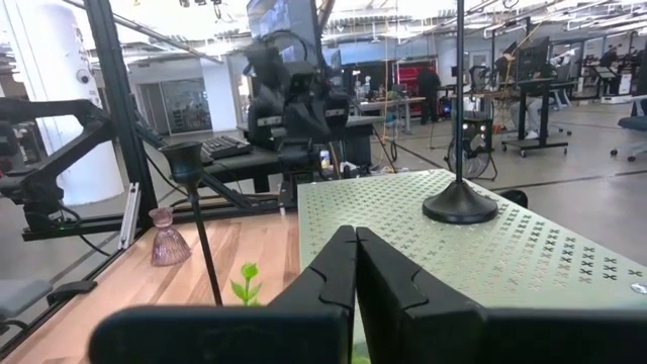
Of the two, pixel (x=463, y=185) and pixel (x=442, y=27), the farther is pixel (x=442, y=27).
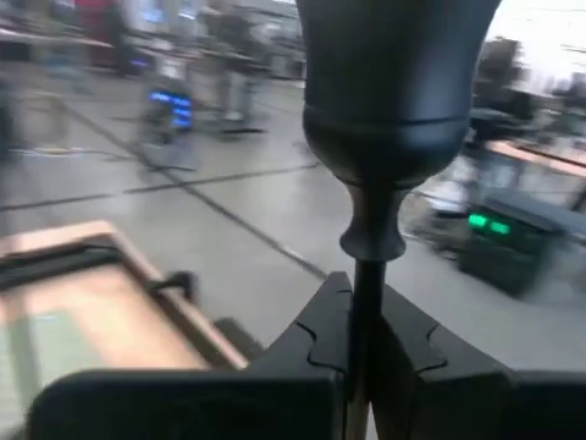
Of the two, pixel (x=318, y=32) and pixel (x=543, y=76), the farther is pixel (x=543, y=76).
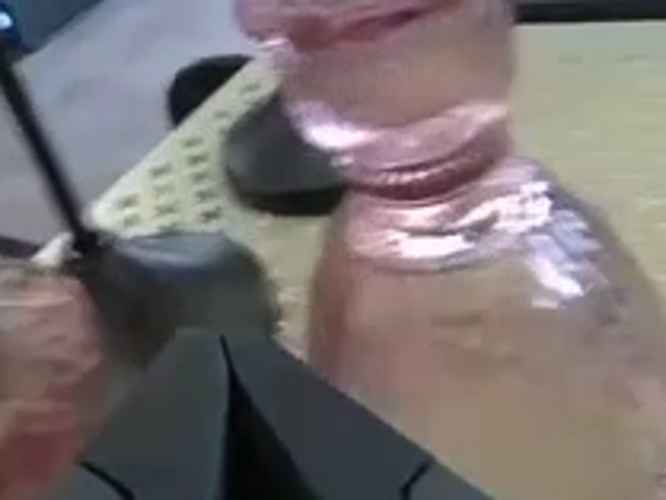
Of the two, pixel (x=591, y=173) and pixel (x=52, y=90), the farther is pixel (x=52, y=90).
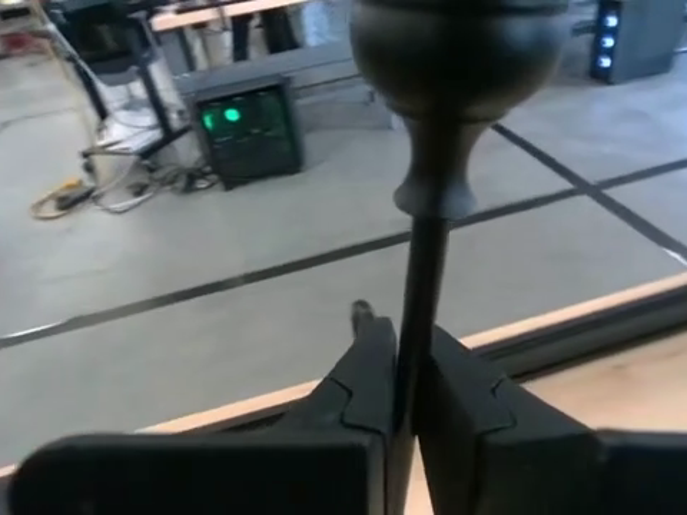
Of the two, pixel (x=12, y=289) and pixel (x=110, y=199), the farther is pixel (x=110, y=199).
